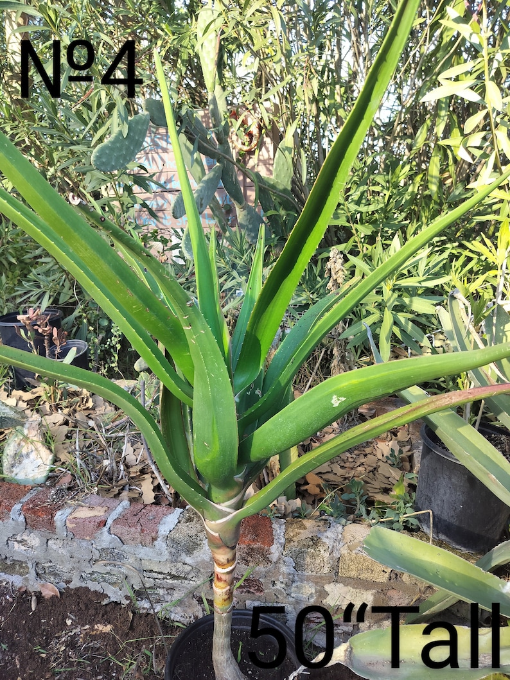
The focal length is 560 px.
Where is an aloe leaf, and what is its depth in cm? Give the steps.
Position in the image: (193, 224)
Edge pixels: (154, 50), (225, 355)
Span in the image = √((225 - 154)² + (355 - 50)²) = 313 px
True span ≈ 47.0 cm
Distance = focal length × true span / span in the image = 560 × 47.0 / 313 = 84.1 cm
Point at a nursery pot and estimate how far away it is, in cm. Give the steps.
Position in the image: (66, 350)
Edge pixels: (49, 349), (87, 355)
Span in the image = √((87 - 49)² + (355 - 349)²) = 38 px
True span ≈ 14.0 cm
Distance = focal length × true span / span in the image = 560 × 14.0 / 38 = 206.3 cm
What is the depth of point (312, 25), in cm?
181.4
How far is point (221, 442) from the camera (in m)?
0.77
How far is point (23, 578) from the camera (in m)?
1.37
